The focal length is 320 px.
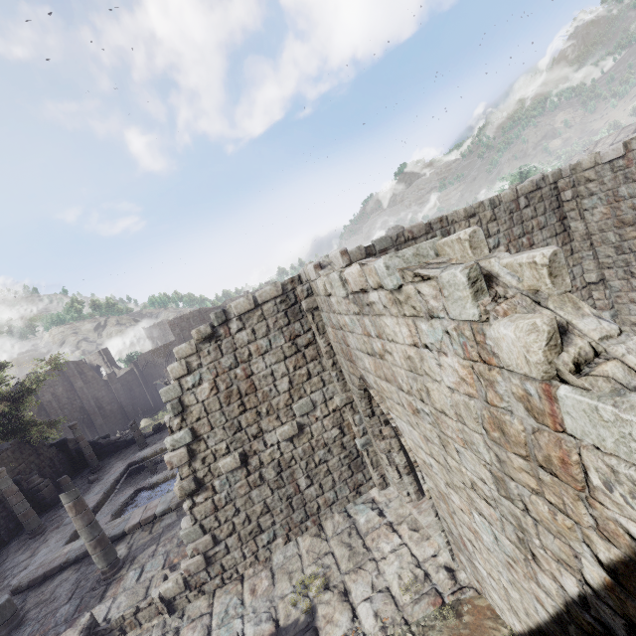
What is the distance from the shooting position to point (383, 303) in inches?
173

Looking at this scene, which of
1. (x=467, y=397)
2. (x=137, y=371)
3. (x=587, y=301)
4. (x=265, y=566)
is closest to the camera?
(x=467, y=397)

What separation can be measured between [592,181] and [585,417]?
11.7 m

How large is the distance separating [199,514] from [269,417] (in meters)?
3.14

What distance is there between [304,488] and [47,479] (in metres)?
21.7

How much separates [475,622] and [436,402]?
4.76 metres

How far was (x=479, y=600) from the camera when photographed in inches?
231

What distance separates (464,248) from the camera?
3.07 m

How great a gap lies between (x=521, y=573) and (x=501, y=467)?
1.93 metres

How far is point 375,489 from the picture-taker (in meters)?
9.69

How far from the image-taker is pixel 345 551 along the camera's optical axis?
26.6 feet

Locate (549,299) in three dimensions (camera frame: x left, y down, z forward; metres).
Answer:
(-1.78, -0.14, 2.45)

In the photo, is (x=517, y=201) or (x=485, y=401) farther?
(x=517, y=201)

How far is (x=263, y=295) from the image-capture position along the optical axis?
864 cm

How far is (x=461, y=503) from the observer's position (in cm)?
483

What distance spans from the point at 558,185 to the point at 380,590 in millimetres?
12967

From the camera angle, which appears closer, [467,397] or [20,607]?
[467,397]

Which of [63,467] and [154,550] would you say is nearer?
[154,550]

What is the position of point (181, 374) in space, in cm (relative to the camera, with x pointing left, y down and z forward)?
(359, 147, 835)

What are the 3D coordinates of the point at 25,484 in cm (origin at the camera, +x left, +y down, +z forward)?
(1829, 1040, 1988)

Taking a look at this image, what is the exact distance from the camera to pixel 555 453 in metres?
2.39

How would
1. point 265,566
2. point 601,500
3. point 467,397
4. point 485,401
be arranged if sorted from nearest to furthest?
point 601,500
point 485,401
point 467,397
point 265,566

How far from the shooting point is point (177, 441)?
27.5 feet
